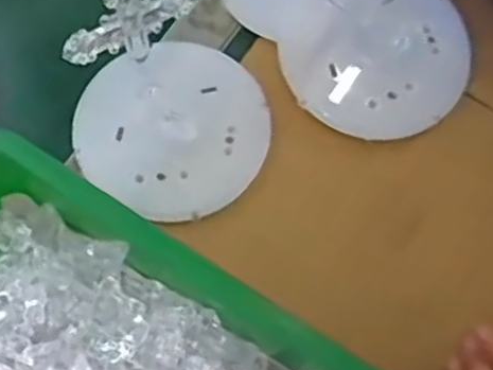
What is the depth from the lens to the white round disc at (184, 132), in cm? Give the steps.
Opposite edges: (71, 132), (272, 132)
True size parallel to the image plane ≈ 13.6 cm
Size in pixels = 272 - 71 = 201 px
Focal length ≈ 710 px
Distance = focal length · true size / size in pixels = 710 · 13.6 / 201 = 48.0 cm
